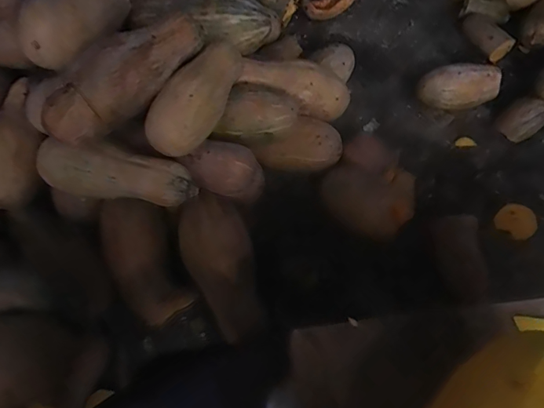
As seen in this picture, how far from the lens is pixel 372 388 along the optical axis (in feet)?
1.515

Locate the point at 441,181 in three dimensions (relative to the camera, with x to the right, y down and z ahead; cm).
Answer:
(41.1, -5.4, 107.3)

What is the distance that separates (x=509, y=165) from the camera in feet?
3.565

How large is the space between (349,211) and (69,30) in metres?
0.614

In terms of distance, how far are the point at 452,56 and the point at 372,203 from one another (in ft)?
2.316

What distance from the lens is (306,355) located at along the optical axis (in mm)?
478

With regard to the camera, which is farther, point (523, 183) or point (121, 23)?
point (523, 183)

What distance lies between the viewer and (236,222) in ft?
2.633

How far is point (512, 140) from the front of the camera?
3.667ft

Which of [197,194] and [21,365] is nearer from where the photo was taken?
[21,365]

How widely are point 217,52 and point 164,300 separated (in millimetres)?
487

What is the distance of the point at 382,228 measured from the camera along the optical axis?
907 millimetres

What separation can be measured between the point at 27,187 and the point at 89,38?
1.037ft

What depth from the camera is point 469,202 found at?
40.52 inches

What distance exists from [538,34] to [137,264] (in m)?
1.285

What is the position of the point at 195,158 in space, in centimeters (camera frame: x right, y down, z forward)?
(-14.3, -8.4, 81.6)

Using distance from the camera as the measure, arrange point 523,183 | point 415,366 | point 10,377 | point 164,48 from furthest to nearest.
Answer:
point 523,183, point 164,48, point 10,377, point 415,366

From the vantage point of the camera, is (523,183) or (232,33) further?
(523,183)

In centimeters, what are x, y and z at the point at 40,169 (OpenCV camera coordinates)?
(-43.7, -6.4, 82.6)

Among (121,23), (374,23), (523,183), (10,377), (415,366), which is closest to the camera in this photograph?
(415,366)

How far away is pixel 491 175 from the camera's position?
42.18 inches

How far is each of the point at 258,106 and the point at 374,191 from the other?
0.284m

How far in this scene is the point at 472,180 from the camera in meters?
1.069
